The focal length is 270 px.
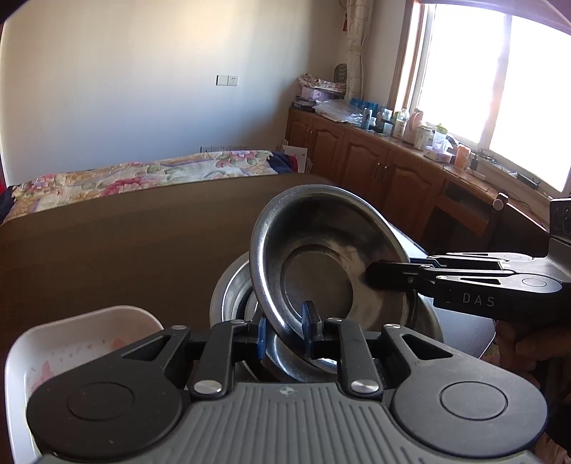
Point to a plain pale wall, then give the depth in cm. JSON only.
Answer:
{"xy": [125, 89], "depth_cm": 137.3}

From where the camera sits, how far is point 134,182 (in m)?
0.991

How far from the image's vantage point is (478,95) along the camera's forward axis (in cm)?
116.3

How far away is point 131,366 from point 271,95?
2.302 m

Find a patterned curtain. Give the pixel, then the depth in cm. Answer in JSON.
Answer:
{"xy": [357, 43], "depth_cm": 157.4}

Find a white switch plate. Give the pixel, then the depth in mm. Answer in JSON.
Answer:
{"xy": [231, 80], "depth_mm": 1736}

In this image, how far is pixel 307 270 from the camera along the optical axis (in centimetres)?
19.3

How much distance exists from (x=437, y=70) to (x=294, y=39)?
1.174m

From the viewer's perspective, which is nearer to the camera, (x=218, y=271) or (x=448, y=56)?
(x=218, y=271)

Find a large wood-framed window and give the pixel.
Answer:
(493, 86)

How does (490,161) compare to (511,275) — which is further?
(490,161)

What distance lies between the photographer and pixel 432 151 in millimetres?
1185

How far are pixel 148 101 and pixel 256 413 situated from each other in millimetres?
2094

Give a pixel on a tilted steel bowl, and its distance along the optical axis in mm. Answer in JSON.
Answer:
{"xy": [321, 264], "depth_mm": 200}

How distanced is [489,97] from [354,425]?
1.907 meters

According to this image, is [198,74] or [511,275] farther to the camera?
[198,74]

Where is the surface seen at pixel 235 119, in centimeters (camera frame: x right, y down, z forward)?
(-42.1, -104.5, 194.6)

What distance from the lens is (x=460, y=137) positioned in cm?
134.9

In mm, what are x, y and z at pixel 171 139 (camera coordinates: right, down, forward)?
(-894, -835, 1787)

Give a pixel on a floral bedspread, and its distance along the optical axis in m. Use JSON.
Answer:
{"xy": [143, 175], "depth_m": 1.060}

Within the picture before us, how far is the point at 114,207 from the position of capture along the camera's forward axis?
337 millimetres

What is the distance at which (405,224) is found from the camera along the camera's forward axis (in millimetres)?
1362

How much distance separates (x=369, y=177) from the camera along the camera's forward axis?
1526 millimetres
